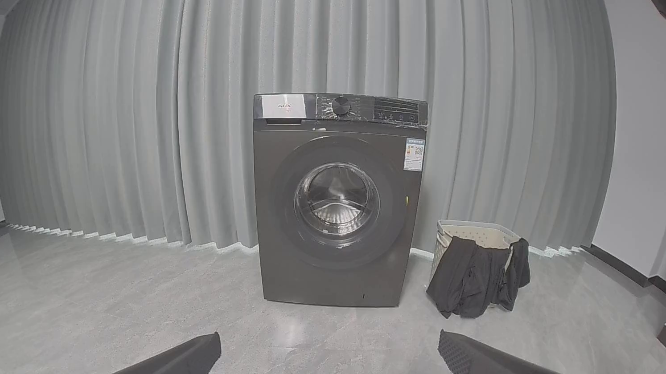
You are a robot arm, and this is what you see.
Ignore everything else; how wide is the machine located at (338, 162)?
It measures about 588mm.
What's the distance to the basket from the camera position?
I'd estimate 1054mm.
